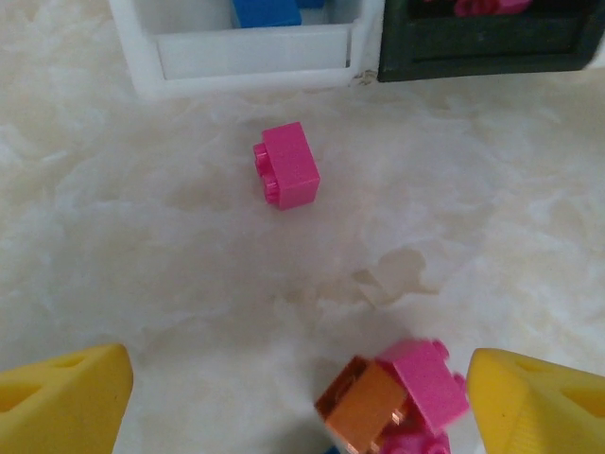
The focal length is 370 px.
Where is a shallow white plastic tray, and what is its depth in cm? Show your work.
Position in the image: (183, 47)
Opposite edges: (124, 49), (364, 49)
Apparent span = 364 - 124 = 240 px
True span ≈ 11.2 cm
Distance from the camera = focal length × true span / apparent span = 370 × 11.2 / 240 = 17.3 cm
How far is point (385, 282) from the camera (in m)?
0.192
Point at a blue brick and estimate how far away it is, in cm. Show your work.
Position in the image: (269, 14)
Opposite edges: (235, 14), (299, 14)
Apparent span = 299 - 235 = 64 px
True span ≈ 3.3 cm
Distance from the camera = focal length × true span / apparent span = 370 × 3.3 / 64 = 19.1 cm
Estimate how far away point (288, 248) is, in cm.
19.4
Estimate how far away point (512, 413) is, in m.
0.076
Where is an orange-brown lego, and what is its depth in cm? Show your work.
Position in the image: (362, 402)
Opposite edges: (338, 436), (389, 375)
Apparent span = √((389 - 338)² + (436 - 375)²) = 80 px
True span ≈ 3.1 cm
Distance from the camera = focal length × true span / apparent span = 370 × 3.1 / 80 = 14.3 cm
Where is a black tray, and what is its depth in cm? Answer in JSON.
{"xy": [429, 43], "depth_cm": 18.3}
